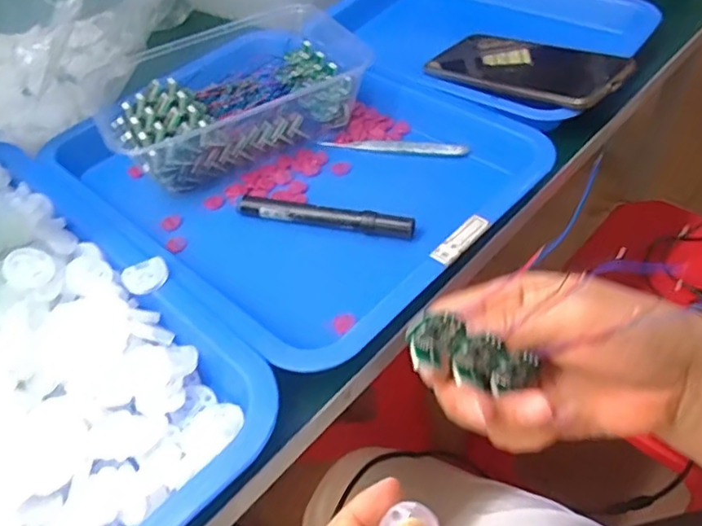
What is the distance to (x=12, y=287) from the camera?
1.114 feet

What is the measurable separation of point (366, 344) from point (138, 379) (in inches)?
4.98

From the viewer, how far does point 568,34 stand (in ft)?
1.963

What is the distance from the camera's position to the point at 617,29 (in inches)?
22.40

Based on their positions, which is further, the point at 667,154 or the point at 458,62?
the point at 667,154

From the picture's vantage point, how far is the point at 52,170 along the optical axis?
45.2 centimetres

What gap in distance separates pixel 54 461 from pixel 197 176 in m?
0.234

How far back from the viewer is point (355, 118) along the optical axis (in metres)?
0.518

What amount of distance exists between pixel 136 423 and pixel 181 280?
0.090 metres

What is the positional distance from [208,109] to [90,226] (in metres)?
0.139

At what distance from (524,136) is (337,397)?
0.771 ft

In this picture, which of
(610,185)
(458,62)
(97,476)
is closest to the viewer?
(97,476)

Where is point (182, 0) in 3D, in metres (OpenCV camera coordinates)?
(-0.189, -0.295, 0.669)

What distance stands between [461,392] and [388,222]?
0.586 ft

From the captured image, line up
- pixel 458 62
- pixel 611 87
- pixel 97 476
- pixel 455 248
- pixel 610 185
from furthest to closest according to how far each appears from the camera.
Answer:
pixel 610 185 > pixel 458 62 > pixel 611 87 > pixel 455 248 > pixel 97 476

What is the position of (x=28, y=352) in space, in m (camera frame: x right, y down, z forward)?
(-0.175, 0.048, 0.322)

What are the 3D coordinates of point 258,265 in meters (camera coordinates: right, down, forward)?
(-0.067, 0.002, 0.431)

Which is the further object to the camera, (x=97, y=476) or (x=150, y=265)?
(x=150, y=265)

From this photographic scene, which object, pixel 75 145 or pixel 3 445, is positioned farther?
pixel 75 145

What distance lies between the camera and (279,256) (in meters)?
0.436

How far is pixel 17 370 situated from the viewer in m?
0.317

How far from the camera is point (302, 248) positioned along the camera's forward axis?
0.439 metres

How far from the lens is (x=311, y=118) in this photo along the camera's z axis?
494mm
